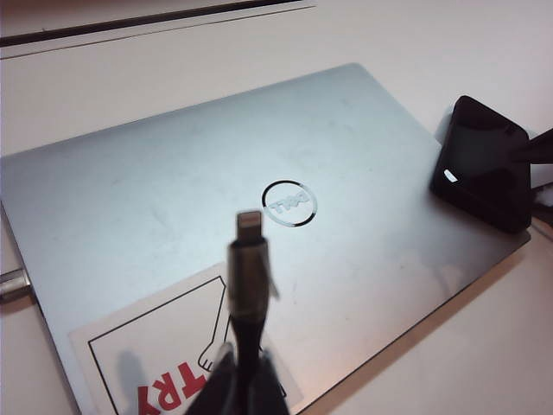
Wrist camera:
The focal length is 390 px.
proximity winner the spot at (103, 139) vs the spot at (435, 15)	spot at (103, 139)
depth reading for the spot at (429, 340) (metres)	0.264
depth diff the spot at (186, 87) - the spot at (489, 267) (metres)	0.071
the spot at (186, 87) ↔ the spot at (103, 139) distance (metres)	0.105
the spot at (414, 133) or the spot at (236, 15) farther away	spot at (236, 15)
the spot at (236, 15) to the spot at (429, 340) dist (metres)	0.378
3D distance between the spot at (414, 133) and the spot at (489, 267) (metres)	0.133
